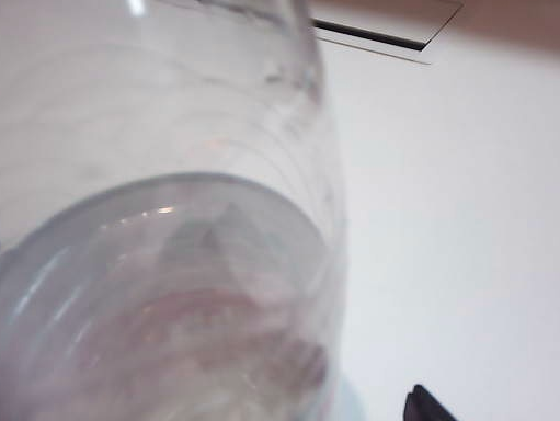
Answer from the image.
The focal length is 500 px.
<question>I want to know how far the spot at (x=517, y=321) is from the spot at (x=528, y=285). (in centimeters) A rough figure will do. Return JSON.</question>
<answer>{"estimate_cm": 2}</answer>
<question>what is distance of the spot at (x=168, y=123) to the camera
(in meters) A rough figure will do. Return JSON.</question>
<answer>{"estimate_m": 0.36}</answer>
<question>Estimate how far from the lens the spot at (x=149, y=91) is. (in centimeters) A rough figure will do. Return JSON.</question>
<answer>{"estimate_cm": 39}</answer>
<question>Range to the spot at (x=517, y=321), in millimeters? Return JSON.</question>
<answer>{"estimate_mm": 219}</answer>
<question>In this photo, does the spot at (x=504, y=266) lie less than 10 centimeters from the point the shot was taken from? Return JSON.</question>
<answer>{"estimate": false}</answer>
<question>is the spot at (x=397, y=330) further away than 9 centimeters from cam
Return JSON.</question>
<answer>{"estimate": true}</answer>
